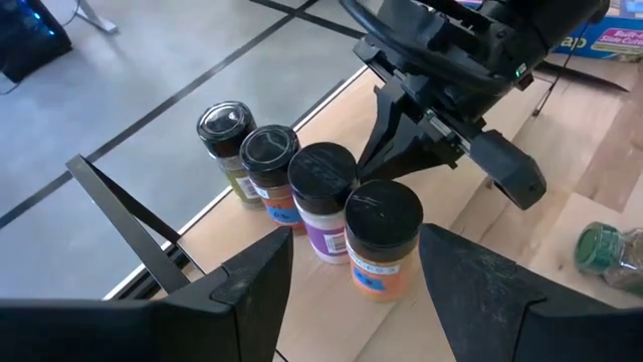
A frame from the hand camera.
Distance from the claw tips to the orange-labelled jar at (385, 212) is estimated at 8 centimetres.
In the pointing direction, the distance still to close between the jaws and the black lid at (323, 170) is 10 centimetres.
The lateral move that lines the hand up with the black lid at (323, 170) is 1 centimetre to the left.
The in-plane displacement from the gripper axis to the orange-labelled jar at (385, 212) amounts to 2 centimetres right and 2 centimetres down.
